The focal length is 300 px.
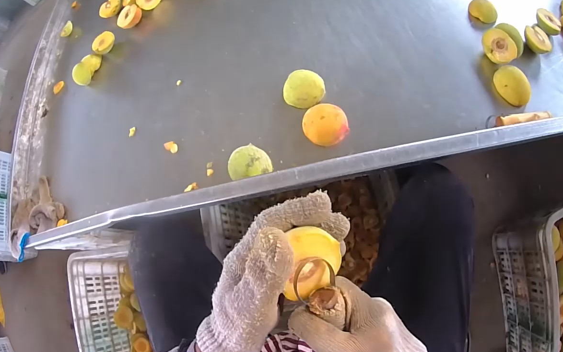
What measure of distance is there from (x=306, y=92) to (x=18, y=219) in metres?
0.700

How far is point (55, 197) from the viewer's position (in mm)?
516

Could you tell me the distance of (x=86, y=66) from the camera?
21.12 inches

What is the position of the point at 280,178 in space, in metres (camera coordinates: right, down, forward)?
(-0.002, 0.003, 0.339)

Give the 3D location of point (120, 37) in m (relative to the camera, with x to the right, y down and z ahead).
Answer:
(-0.376, -0.349, 0.581)

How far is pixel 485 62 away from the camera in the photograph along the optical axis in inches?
14.34

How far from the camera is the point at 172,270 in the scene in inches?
14.18

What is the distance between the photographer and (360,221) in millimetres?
708

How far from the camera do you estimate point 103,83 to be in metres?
0.550

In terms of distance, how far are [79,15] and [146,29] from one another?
1.418 feet

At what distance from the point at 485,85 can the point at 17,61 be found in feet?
9.397

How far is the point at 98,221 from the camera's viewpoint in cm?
38.8

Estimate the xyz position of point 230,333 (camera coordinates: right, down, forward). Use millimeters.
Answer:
(-36, 116, 193)

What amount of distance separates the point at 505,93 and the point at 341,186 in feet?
1.567

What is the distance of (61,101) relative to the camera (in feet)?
1.940

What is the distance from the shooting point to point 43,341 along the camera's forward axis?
0.930 metres

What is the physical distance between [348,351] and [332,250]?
0.079 m

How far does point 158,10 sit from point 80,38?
0.311 metres
